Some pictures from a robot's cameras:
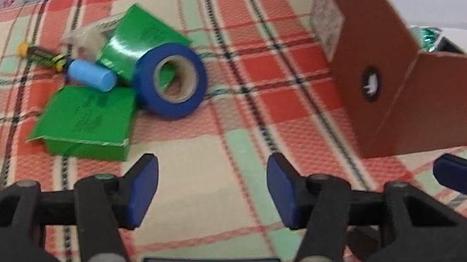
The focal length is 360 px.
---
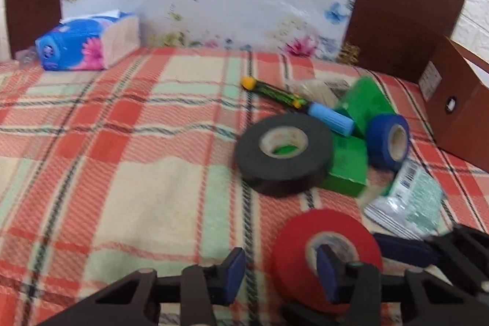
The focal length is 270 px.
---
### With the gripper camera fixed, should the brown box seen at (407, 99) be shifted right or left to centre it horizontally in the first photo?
left

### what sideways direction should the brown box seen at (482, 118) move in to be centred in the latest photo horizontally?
left

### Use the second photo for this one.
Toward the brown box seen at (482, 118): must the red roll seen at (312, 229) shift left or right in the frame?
right

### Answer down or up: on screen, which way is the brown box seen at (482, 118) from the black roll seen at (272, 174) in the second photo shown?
up

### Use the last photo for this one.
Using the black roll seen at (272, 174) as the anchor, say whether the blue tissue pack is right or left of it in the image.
left

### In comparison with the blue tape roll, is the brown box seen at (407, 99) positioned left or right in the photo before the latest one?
right

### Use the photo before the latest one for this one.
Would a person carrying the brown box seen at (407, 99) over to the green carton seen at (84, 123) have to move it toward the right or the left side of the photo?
left

